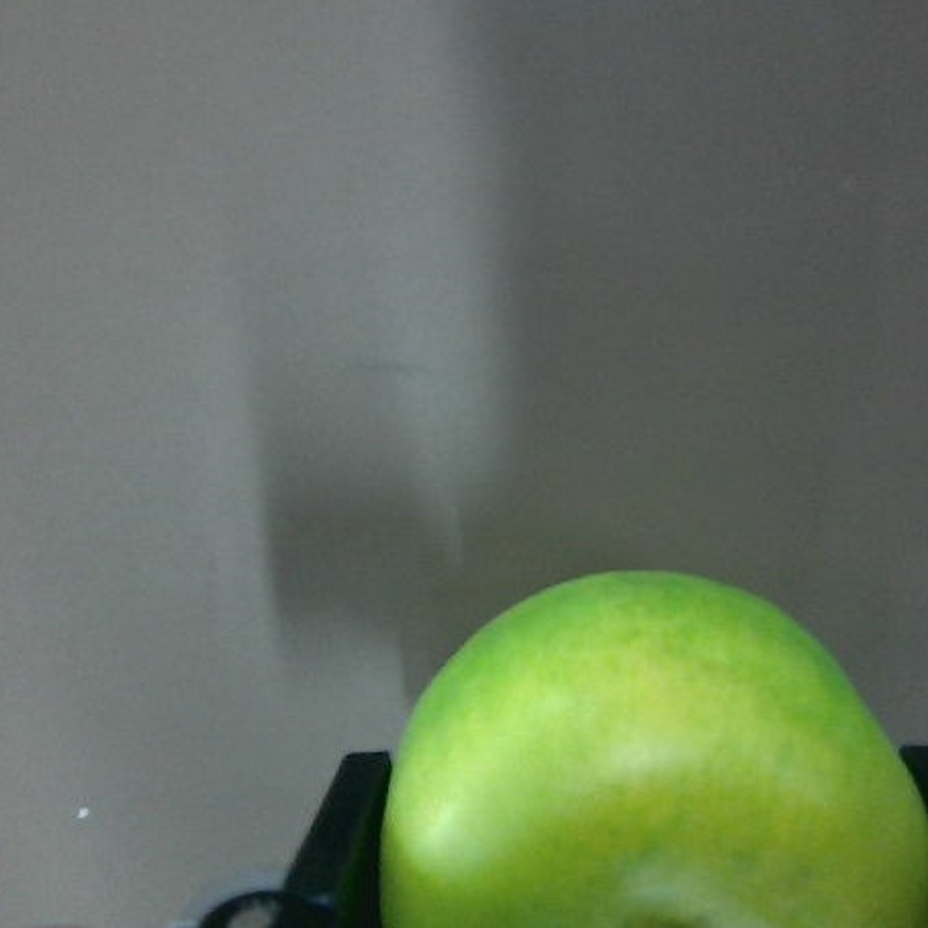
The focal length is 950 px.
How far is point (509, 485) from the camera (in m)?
0.166
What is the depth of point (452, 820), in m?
0.111
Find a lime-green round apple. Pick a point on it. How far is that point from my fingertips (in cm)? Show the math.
Where the fingertips would meet: pixel (641, 781), depth ≈ 16.0 cm
Lime-green round apple: pixel (640, 753), depth ≈ 10.6 cm
Forward = object depth - fingertip depth = 10.6 - 16.0 = -5.4 cm
Right of the fingertips ≈ -0.4 cm
Down from the fingertips ≈ -2.3 cm
Straight-line distance = √(forward² + right² + down²) = √((-5.4)² + (-0.4)² + (-2.3)²) = 5.9 cm
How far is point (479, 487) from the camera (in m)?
0.166
